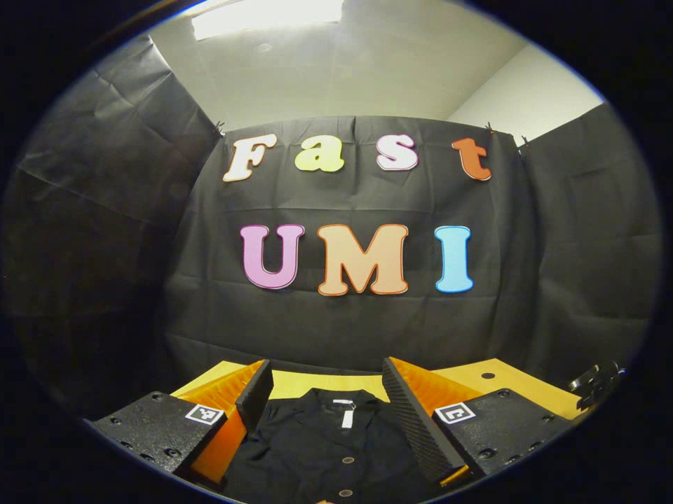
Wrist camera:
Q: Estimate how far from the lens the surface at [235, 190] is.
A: 958 millimetres
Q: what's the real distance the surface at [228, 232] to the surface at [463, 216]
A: 998 millimetres
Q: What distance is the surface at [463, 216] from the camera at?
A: 748 millimetres
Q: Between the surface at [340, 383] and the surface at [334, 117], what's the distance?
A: 1313 millimetres
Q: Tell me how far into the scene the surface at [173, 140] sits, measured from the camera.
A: 652 millimetres
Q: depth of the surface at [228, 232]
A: 919 millimetres
